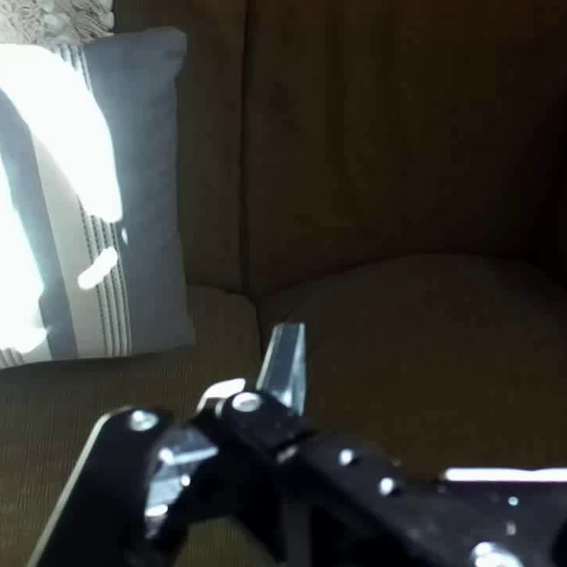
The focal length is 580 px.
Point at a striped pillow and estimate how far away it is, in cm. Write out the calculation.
Position in the image: (149, 189)
Edges: (7, 45), (16, 365)
Size in the image = sqrt((16 - 7)**2 + (365 - 45)**2) = 320 px
Physical size ~ 28.8 cm
Distance from the camera = focal length * physical size / size in the image = 580 * 28.8 / 320 = 52.2 cm
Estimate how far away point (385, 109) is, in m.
0.787
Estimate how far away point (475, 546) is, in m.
0.071
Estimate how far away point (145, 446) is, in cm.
10.0
